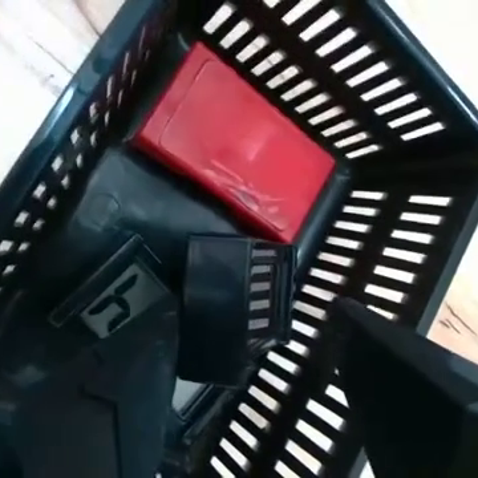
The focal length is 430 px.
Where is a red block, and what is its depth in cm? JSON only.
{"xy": [235, 126], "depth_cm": 13.5}
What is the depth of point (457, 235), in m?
0.128
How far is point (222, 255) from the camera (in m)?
0.107
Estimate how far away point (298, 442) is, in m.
0.128
